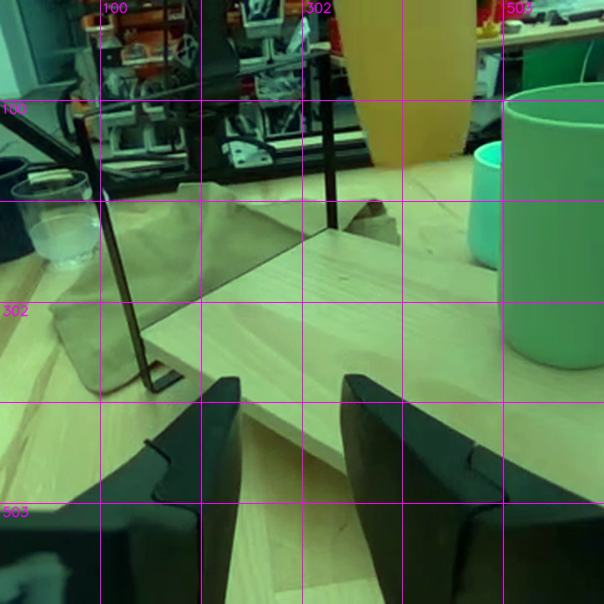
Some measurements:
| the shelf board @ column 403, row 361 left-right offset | Right by 79 mm |
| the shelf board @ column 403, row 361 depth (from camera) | 296 mm |
